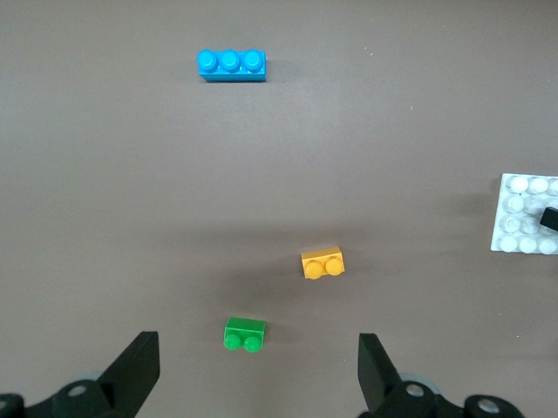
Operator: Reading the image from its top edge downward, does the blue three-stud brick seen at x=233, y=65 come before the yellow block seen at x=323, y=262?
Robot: yes
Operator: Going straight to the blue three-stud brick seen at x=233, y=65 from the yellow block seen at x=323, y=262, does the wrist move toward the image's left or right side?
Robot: left
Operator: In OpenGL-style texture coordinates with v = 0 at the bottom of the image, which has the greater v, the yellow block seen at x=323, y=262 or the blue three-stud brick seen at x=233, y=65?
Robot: the blue three-stud brick
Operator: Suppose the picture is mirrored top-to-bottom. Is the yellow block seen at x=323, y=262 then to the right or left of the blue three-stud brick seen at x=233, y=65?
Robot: right
